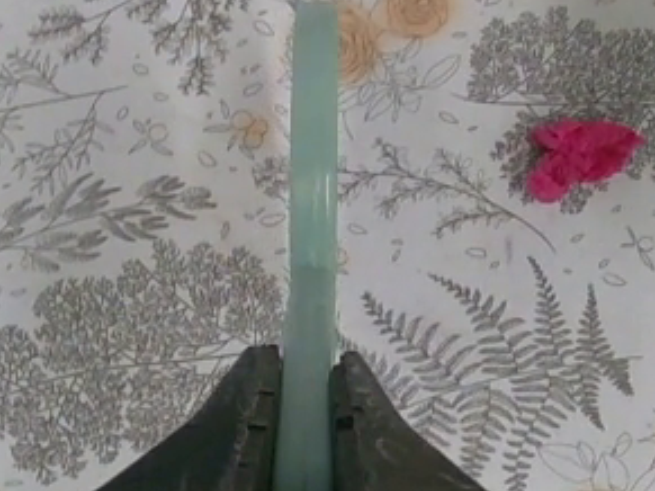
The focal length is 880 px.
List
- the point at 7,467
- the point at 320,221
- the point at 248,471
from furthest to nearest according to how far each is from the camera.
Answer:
the point at 7,467 > the point at 320,221 > the point at 248,471

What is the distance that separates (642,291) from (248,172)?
0.175 metres

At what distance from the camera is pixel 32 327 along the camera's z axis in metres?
0.370

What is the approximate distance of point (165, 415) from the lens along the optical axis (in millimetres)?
367

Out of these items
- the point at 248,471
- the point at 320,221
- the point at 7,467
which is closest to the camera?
the point at 248,471

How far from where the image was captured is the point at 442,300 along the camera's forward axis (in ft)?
1.223

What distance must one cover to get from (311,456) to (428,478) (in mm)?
31

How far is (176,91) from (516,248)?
161mm

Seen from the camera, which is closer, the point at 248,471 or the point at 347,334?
the point at 248,471

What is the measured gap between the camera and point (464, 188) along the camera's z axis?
37.8cm

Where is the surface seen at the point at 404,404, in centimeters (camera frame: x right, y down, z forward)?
(3.2, 6.7, 36.9)

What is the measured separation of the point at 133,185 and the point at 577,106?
194 millimetres

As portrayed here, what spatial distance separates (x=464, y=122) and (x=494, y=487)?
0.508 feet

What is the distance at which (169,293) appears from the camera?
0.372 m

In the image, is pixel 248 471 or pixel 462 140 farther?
pixel 462 140

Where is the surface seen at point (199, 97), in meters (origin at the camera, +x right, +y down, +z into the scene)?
(-0.056, -0.064, 0.380)

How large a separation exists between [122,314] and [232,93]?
106 millimetres

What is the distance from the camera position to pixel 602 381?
370 mm

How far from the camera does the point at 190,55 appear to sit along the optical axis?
38.2cm

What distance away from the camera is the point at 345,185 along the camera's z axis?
0.377m

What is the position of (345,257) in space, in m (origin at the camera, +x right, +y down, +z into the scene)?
(0.008, 0.005, 0.374)

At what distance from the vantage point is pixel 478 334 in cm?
37.2
